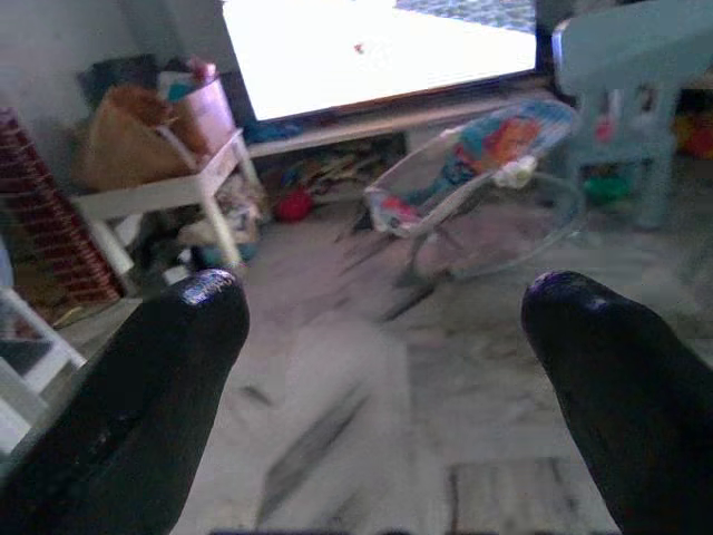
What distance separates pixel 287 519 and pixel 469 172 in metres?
1.10

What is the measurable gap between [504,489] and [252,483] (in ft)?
1.64

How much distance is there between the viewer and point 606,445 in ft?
0.24

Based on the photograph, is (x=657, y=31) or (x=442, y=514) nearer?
(x=442, y=514)

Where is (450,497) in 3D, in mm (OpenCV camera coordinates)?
(169, 428, 839)

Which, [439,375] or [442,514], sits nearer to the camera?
[442,514]

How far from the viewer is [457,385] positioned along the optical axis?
1.03m

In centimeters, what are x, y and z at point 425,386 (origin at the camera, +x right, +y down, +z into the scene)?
(15.0, 27.3, 104.1)

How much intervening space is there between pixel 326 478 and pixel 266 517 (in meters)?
0.13

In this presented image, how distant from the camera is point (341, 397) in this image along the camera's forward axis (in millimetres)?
1067

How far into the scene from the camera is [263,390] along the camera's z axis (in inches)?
44.61

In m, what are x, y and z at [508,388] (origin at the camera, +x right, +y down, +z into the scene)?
(0.325, 0.265, 0.991)

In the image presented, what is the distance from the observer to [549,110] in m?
1.36

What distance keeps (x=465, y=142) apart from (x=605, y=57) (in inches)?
18.60

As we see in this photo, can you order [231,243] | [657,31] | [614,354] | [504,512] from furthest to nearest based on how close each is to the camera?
[231,243] > [657,31] > [504,512] > [614,354]

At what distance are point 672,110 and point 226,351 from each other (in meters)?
1.42

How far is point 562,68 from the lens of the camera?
1.12 meters

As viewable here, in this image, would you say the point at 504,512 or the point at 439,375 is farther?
the point at 439,375

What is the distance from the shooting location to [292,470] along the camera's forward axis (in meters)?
0.94

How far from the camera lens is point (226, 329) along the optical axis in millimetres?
92

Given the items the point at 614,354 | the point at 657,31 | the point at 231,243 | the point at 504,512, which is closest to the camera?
the point at 614,354

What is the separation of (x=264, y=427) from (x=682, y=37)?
1317 millimetres

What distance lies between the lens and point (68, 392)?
62 mm
